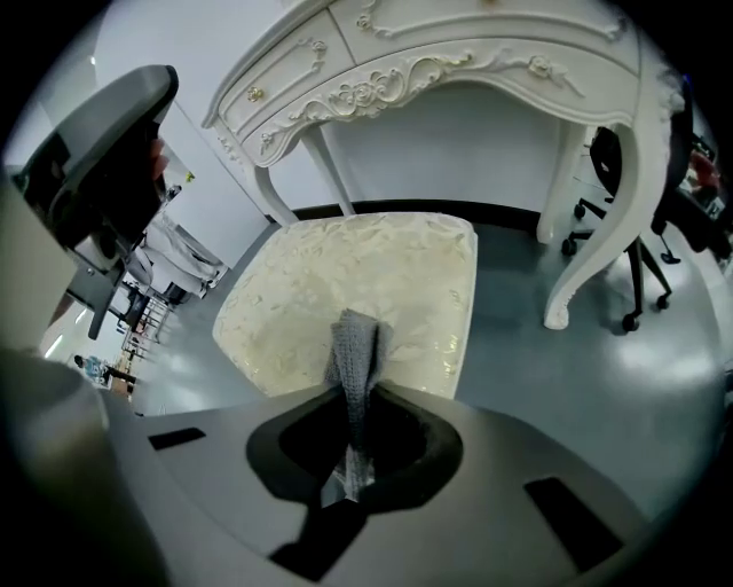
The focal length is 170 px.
The point at x=282, y=190 or the point at x=404, y=242, farther from camera? Answer in a sentence.
Answer: Of the point at x=282, y=190 and the point at x=404, y=242, the more distant from the viewpoint is the point at x=282, y=190.
the point at x=510, y=323 or the point at x=238, y=345 nearer to camera
Answer in a sentence.
Answer: Between the point at x=510, y=323 and the point at x=238, y=345, the lens is nearest to the point at x=238, y=345.
How do the point at x=242, y=394 and the point at x=275, y=308 compare, which is closer to the camera? Answer in a sentence.
Answer: Measured from the camera, the closer of the point at x=242, y=394 and the point at x=275, y=308 is the point at x=275, y=308.
Does the gap between the lens and the point at x=239, y=333 exceed 0.4 meters? (Y/N)
Answer: N
Quick check: how far is the point at x=239, y=333 from the point at x=510, y=323? Measure in m. Answer in a sentence.
Answer: The vector from the point at x=239, y=333 to the point at x=510, y=323 has a length of 0.666 meters.
Any idea how far the point at x=275, y=308 is from the point at x=242, y=394? Measure in m. Answer in a sentence.
Answer: The vector from the point at x=275, y=308 to the point at x=242, y=394 has a length of 0.878 meters.
